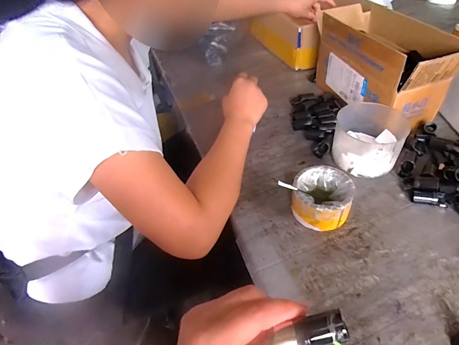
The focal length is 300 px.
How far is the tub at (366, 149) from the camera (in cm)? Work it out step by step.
Edge pixels: (334, 133), (409, 132)
Real size: about 13.0 cm
Apparent size = sqrt((409 - 334)^2 + (133 - 132)^2) = 75 px
Distance from the camera = focal length * real size / apparent size = 300 * 13.0 / 75 = 52.0 cm
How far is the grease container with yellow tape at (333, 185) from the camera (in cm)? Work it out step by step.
Edge pixels: (322, 165), (322, 231)
Real size: about 9.8 cm
Apparent size = 231 - 165 = 66 px
Distance from the camera = focal length * real size / apparent size = 300 * 9.8 / 66 = 44.5 cm
